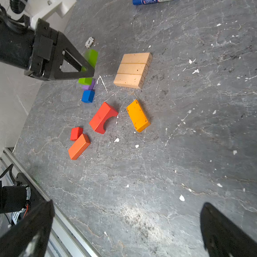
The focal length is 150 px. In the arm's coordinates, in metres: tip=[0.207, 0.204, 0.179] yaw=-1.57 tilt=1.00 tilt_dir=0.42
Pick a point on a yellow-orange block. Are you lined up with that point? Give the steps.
Yellow-orange block: pixel (138, 116)
Going straight down, the gripper lands at: (185, 198)
Gap right in the picture: about -0.065 m
Gap up in the picture: about 0.136 m
Picture right, in the arm's axes = (cos(yaw), sin(yaw)) = (cos(-1.57), sin(-1.57)) = (0.001, -1.000)
Picture up, in the arm's axes = (-sin(yaw), cos(yaw)) = (1.000, 0.001)
Move = gap right * picture right + gap up * picture up = -0.065 * (0.001, -1.000) + 0.136 * (1.000, 0.001) = (0.136, 0.065) m
Goal = tip + move = (0.207, 0.204) + (0.136, 0.065) = (0.343, 0.269) m
Length of the move = sqrt(0.136^2 + 0.065^2) = 0.151 m
Lined up (within 0.02 m)? 0.151 >= 0.02, so no
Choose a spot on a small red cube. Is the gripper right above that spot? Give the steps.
Small red cube: pixel (75, 133)
Going straight down, the gripper lands at: (185, 198)
Gap right in the picture: about -0.248 m
Gap up in the picture: about 0.140 m
Picture right, in the arm's axes = (cos(yaw), sin(yaw)) = (cos(-1.57), sin(-1.57)) = (0.001, -1.000)
Picture up, in the arm's axes = (-sin(yaw), cos(yaw)) = (1.000, 0.001)
Move = gap right * picture right + gap up * picture up = -0.248 * (0.001, -1.000) + 0.140 * (1.000, 0.001) = (0.140, 0.248) m
Goal = tip + move = (0.207, 0.204) + (0.140, 0.248) = (0.347, 0.452) m
Length of the move = sqrt(0.140^2 + 0.248^2) = 0.285 m
Lined up (within 0.02 m)? 0.285 >= 0.02, so no
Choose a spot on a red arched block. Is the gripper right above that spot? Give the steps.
Red arched block: pixel (103, 117)
Going straight down, the gripper lands at: (185, 198)
Gap right in the picture: about -0.143 m
Gap up in the picture: about 0.149 m
Picture right, in the arm's axes = (cos(yaw), sin(yaw)) = (cos(-1.57), sin(-1.57)) = (0.001, -1.000)
Picture up, in the arm's axes = (-sin(yaw), cos(yaw)) = (1.000, 0.001)
Move = gap right * picture right + gap up * picture up = -0.143 * (0.001, -1.000) + 0.149 * (1.000, 0.001) = (0.149, 0.143) m
Goal = tip + move = (0.207, 0.204) + (0.149, 0.143) = (0.356, 0.347) m
Length of the move = sqrt(0.149^2 + 0.143^2) = 0.207 m
Lined up (within 0.02 m)? 0.207 >= 0.02, so no
